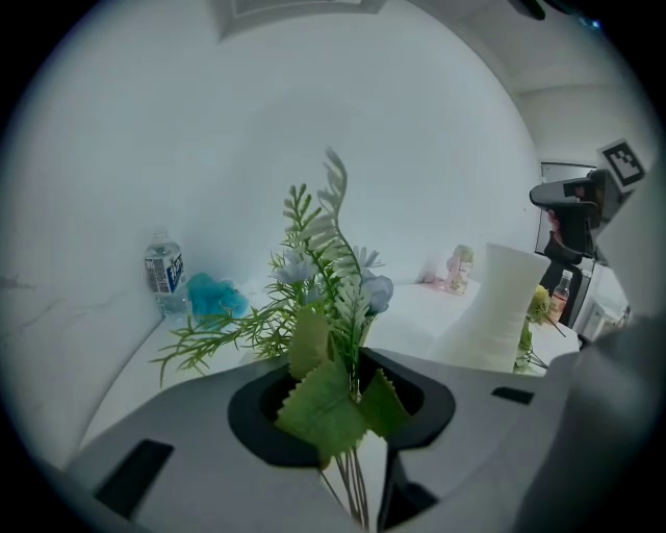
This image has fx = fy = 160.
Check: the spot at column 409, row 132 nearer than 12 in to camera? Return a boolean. False
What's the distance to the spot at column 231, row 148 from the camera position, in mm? 285
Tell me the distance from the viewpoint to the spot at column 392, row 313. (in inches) 15.1
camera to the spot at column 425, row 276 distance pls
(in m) 0.597
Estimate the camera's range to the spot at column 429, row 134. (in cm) 41.5
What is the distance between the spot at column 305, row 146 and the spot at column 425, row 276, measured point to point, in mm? 620
